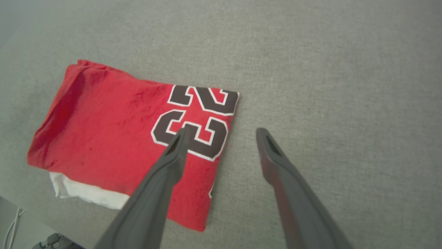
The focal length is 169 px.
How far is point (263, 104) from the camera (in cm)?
19.8
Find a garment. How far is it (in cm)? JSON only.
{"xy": [104, 131], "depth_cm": 19.0}
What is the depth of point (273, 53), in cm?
22.3
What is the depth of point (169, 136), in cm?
17.5
